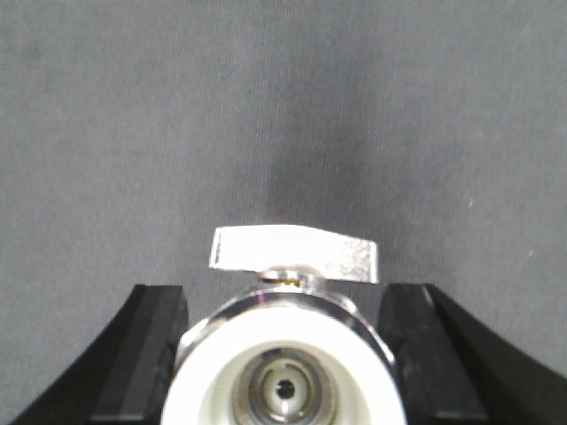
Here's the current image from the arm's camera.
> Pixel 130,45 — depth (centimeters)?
32.5
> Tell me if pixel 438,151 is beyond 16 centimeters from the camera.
Yes.
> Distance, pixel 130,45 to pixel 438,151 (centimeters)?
23.4
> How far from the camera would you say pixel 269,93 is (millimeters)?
315
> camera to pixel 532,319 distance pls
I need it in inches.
11.0
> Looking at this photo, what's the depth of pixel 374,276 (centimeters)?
13.0
